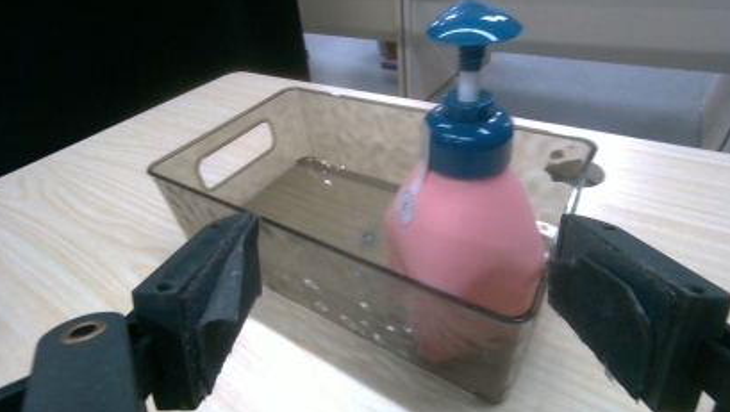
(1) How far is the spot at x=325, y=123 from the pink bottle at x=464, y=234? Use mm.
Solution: It comes to 232 millimeters.
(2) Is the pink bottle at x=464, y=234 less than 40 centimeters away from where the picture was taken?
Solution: yes
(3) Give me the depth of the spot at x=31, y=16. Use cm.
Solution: Around 79.7 centimeters.
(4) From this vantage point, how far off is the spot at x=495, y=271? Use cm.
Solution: Looks like 16.7 centimeters.
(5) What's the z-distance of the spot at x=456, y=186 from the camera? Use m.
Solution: The camera is 0.157 meters from the spot at x=456, y=186.
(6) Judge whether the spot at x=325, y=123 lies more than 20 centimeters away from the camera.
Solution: yes
